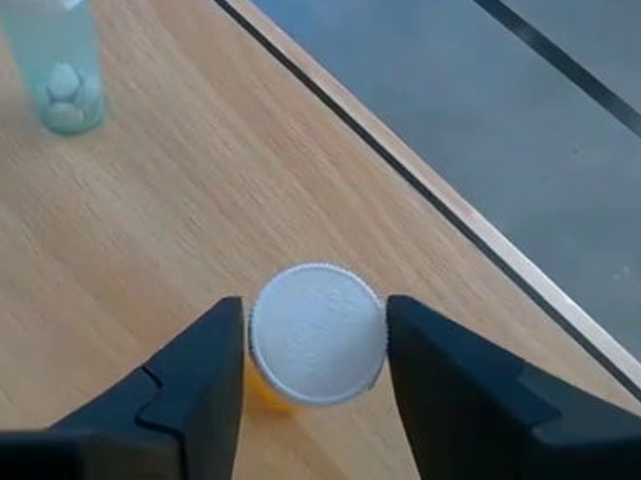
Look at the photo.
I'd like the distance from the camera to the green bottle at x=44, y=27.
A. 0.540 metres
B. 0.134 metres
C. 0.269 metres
B
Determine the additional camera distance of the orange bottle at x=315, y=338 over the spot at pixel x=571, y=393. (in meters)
0.031 metres.
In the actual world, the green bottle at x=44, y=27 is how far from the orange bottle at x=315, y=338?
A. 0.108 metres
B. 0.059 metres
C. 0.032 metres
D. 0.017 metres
A
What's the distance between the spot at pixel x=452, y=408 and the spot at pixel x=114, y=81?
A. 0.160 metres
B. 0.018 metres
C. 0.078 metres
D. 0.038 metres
A
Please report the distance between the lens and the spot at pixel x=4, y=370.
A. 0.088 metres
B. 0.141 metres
B
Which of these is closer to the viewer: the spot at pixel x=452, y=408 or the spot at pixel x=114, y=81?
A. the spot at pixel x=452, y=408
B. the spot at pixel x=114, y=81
A
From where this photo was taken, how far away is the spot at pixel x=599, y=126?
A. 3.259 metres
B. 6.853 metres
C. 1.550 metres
C
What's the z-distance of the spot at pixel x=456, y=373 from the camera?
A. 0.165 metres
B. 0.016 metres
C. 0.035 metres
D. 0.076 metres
D
